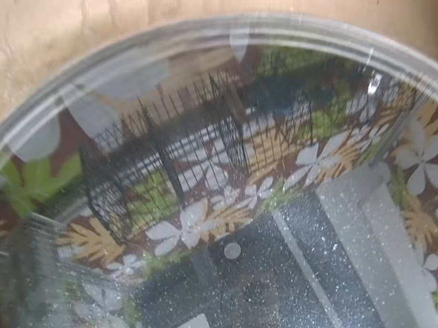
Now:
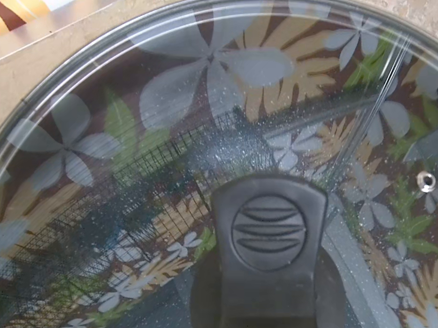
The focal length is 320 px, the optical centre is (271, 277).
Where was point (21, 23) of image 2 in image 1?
out of view
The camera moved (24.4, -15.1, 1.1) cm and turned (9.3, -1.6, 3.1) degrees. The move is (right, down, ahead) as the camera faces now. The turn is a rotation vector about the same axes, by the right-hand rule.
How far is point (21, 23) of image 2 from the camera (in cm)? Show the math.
Match in image 1: out of view, so can't triangulate
Depth ≈ 29.2 cm
